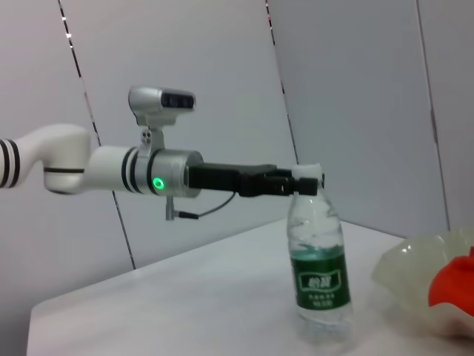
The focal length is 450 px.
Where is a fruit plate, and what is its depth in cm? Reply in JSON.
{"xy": [407, 268], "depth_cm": 56.1}
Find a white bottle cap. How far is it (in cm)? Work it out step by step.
Location: (300, 170)
Edge pixels: (292, 172), (322, 172)
Size in pixels = 322 - 292 = 30 px
Real size ~ 3.1 cm
Distance from the camera = focal length * real size / size in pixels = 450 * 3.1 / 30 = 46.5 cm
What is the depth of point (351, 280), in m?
0.65
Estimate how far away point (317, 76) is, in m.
0.85
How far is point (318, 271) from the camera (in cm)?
45.2
